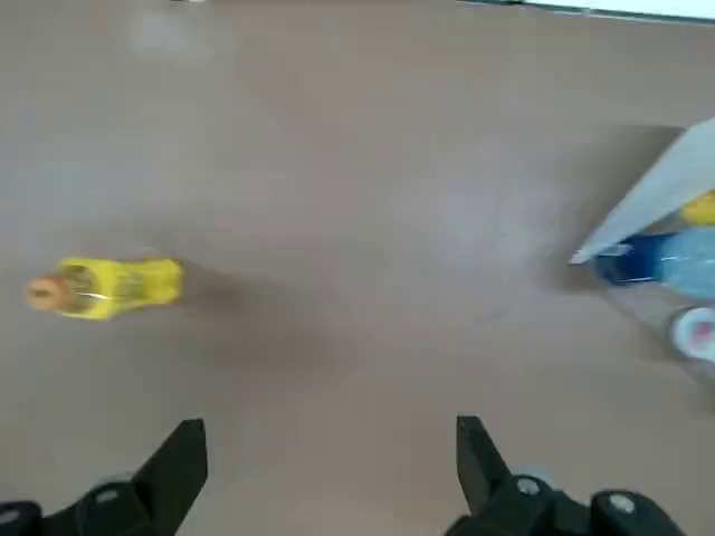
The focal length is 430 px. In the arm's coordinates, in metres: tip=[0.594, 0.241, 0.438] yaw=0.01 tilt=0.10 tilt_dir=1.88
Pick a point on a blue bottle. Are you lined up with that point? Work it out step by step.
Blue bottle: at (676, 259)
Going straight down, the gripper lands at: (363, 303)
Gap right in the picture ≈ 0.307 m
Gap up in the picture ≈ 0.058 m
Picture right, in the arm's axes = (cos(yaw), sin(yaw)) = (cos(0.01), sin(0.01)) = (1.000, 0.010)
Picture up, in the arm's axes = (-sin(yaw), cos(yaw)) = (-0.010, 1.000)
Move = gap right * picture right + gap up * picture up = 0.307 * (1.000, 0.010) + 0.058 * (-0.010, 1.000) = (0.306, 0.061) m
Goal = tip + move = (0.594, 0.241) + (0.306, 0.061) = (0.900, 0.302) m
Length of the move = sqrt(0.306^2 + 0.061^2) = 0.312 m
Lined up (within 0.02 m)? 0.312 >= 0.02, so no
